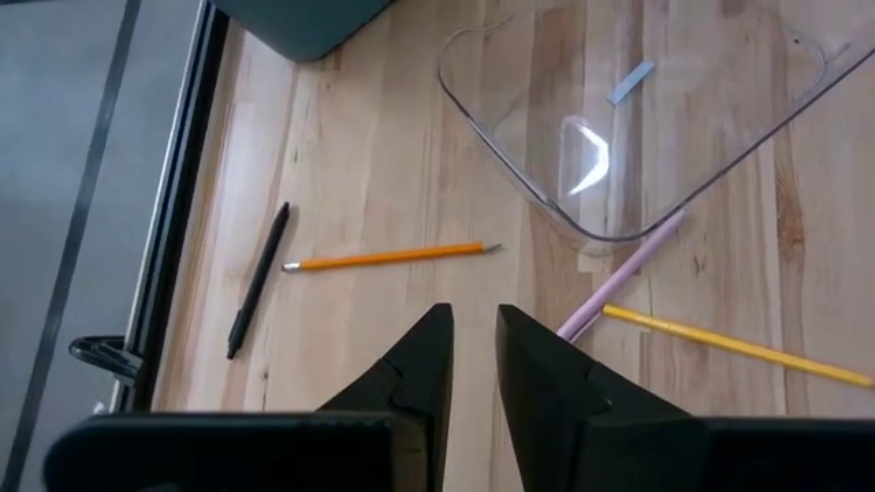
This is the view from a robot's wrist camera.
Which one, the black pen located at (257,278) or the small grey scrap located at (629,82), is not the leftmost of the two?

The small grey scrap

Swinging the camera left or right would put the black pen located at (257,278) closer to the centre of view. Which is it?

Left

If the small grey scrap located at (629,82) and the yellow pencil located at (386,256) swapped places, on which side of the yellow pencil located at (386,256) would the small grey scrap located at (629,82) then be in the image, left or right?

Left

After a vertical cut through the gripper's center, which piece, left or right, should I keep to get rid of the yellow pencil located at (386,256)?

Right

